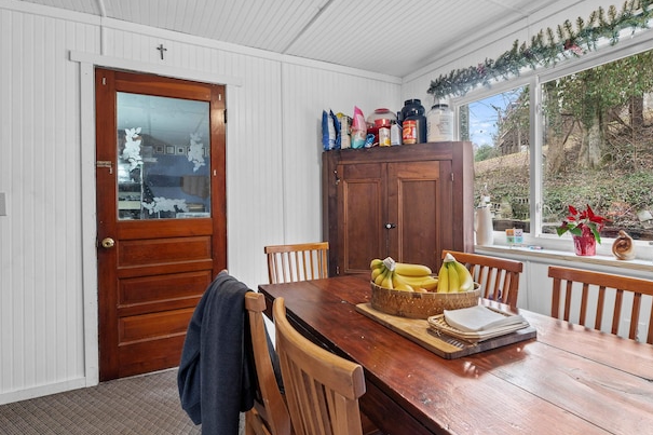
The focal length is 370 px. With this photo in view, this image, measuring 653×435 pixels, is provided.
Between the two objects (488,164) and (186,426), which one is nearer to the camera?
(186,426)

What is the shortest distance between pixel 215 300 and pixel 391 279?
0.66m

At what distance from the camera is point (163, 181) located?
9.04 feet

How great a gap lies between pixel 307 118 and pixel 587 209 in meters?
2.25

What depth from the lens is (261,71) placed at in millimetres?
3105

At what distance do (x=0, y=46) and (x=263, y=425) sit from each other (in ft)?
8.89

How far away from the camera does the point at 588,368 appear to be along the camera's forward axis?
3.13ft

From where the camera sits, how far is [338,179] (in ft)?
10.2

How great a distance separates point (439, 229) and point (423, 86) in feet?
4.92

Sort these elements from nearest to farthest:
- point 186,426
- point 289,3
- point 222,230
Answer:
point 186,426 → point 289,3 → point 222,230

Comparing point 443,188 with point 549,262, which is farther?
point 443,188

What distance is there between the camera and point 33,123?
93.3 inches

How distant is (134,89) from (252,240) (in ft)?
4.59

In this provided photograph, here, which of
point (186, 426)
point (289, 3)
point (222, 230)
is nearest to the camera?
point (186, 426)

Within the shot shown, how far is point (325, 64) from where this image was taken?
3.37 meters

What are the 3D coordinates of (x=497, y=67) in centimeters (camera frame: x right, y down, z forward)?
(127, -112, 273)

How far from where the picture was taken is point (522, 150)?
9.08 ft

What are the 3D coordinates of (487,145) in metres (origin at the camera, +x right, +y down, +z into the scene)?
(1.35, -0.61, 3.06)

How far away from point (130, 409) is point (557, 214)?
120 inches

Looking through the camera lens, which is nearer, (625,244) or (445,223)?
(625,244)

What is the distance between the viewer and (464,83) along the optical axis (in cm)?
300

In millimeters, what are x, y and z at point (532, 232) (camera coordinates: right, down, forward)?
(1520, 112, 2684)

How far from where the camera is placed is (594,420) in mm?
729
